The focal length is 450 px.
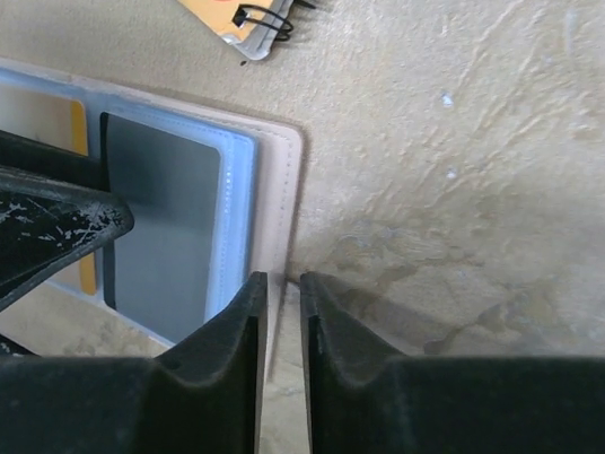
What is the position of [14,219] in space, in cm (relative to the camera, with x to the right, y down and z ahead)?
(-8.3, -0.2, 12.4)

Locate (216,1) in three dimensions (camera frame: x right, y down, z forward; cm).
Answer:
(-2.4, -6.3, 12.3)

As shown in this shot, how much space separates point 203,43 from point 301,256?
0.252 feet

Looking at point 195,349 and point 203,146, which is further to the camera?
point 203,146

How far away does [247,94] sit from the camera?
141mm

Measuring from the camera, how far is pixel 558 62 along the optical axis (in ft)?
0.34

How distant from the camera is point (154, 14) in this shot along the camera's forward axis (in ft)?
0.48

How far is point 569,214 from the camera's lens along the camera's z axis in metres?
0.11

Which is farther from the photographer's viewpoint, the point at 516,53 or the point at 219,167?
the point at 219,167

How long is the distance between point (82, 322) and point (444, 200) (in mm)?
188

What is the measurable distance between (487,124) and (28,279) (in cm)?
13.8

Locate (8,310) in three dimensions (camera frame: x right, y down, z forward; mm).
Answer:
(-172, 49, 250)

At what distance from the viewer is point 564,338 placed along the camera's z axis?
0.405ft

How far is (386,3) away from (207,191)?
79 millimetres

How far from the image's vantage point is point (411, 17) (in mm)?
115

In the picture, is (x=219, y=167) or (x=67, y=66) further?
(x=67, y=66)

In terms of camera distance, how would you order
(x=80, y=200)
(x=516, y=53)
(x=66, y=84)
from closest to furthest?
(x=516, y=53)
(x=80, y=200)
(x=66, y=84)

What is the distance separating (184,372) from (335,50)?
0.10 m

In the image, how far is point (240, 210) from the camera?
0.15m

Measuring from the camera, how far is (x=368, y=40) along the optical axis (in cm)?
12.1

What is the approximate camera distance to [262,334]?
0.366 ft

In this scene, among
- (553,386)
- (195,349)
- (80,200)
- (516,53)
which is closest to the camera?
(553,386)
